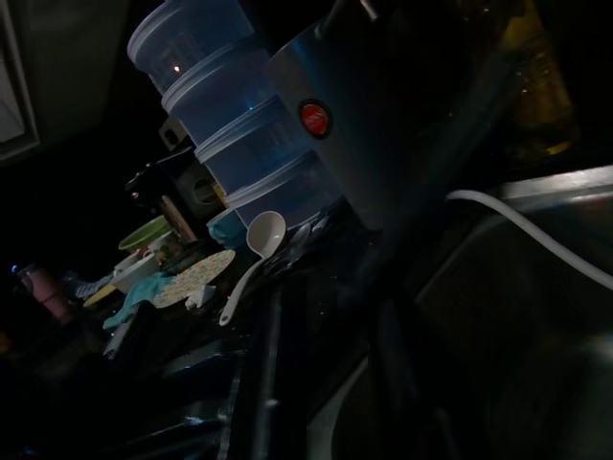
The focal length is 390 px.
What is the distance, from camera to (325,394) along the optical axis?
0.305 m

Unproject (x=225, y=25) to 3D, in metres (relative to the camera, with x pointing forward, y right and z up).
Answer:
(0.583, -0.121, 0.296)

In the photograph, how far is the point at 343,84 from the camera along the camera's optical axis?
40.6 cm

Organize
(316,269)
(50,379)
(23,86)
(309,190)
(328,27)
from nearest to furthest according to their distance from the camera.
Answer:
(50,379) → (328,27) → (316,269) → (309,190) → (23,86)

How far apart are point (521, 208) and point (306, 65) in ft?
0.901

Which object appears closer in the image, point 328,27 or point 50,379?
point 50,379

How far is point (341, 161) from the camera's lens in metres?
0.447

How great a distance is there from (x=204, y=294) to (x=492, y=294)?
40.7 centimetres

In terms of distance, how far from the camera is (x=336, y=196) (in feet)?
2.133

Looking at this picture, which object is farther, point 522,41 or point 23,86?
point 23,86

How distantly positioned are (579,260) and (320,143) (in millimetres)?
287

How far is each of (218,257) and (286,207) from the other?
24.2 cm

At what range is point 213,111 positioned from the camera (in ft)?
2.034

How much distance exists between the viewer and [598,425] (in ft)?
1.216

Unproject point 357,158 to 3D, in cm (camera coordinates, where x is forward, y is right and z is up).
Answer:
(43.3, 5.9, 7.0)

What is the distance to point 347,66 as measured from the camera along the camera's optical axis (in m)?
0.403

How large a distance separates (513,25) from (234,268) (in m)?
0.534

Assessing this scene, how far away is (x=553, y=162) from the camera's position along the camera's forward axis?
406mm

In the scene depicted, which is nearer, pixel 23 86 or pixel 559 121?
pixel 559 121

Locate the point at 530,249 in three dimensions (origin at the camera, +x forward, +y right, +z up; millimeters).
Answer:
(395, 232, -30)

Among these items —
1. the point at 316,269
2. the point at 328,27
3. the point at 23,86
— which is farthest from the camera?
the point at 23,86

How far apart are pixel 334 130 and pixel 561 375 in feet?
1.181

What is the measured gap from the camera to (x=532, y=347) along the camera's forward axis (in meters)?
0.421
